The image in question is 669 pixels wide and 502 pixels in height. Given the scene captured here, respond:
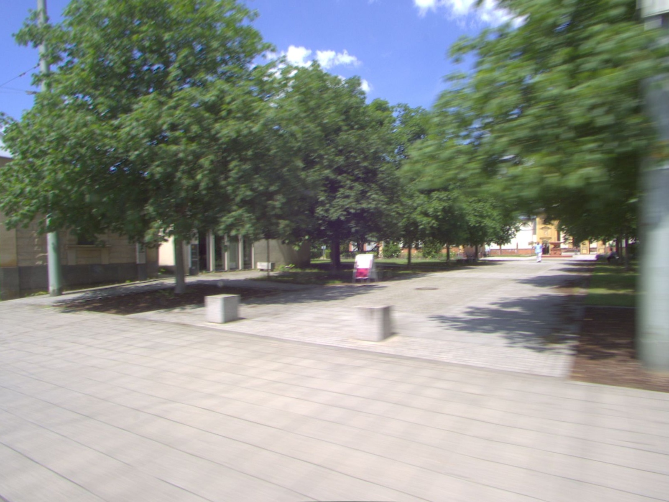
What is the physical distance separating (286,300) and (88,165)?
222 inches

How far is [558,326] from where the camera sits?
704cm

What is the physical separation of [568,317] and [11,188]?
12033 mm

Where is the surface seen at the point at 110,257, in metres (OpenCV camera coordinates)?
(-8.84, 0.25, 16.51)

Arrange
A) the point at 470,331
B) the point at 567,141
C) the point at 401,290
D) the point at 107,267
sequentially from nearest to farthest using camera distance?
the point at 567,141 < the point at 470,331 < the point at 401,290 < the point at 107,267

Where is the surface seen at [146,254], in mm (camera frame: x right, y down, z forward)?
(-7856, 151, 17460)

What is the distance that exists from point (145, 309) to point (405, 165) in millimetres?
7654

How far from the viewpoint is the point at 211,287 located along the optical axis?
1579cm

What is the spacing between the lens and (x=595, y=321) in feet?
24.7

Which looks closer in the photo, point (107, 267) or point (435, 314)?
point (435, 314)

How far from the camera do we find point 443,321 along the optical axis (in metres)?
7.69

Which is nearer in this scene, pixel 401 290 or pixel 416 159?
pixel 416 159

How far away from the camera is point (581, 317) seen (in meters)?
7.84

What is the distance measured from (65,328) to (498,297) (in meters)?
10.2

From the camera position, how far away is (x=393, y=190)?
694 inches

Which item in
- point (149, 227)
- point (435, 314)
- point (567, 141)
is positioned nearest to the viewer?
point (567, 141)

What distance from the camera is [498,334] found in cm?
648

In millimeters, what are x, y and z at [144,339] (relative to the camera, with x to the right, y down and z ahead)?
(-3172, 1415, 6944)

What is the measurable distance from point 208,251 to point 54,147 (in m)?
12.5

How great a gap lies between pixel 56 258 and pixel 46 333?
24.1 feet

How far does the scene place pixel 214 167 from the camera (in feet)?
37.7

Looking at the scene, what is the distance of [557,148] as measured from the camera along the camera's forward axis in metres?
4.78
